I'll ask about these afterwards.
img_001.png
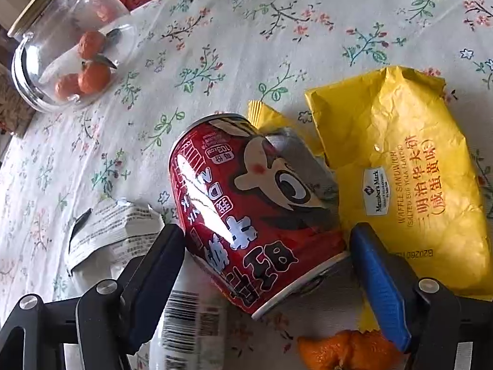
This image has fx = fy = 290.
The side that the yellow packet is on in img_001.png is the right.
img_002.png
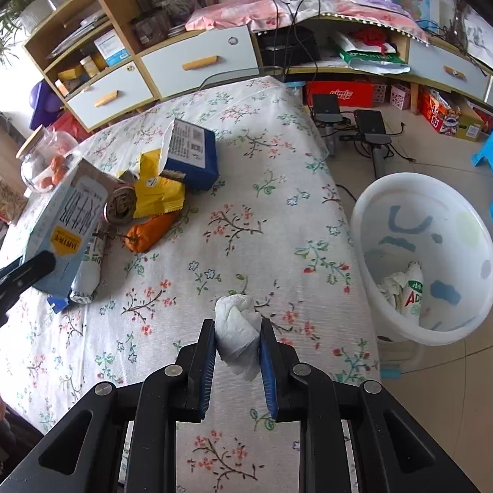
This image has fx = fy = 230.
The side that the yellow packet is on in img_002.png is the left.
